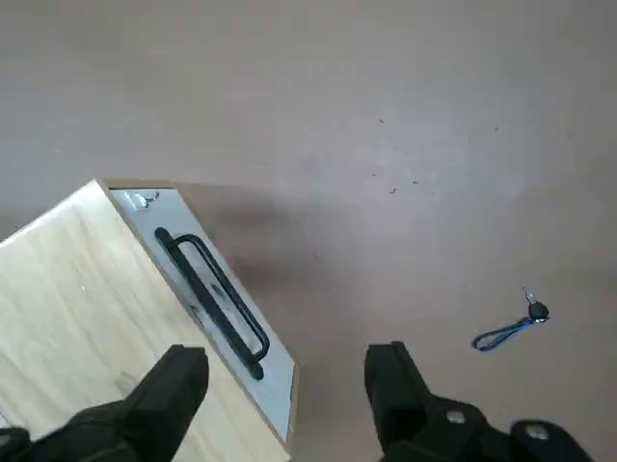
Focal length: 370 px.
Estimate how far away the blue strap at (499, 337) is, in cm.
57.0
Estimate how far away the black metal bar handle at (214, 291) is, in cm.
41.5
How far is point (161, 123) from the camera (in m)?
0.544
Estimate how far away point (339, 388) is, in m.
0.593
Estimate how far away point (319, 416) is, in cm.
59.9
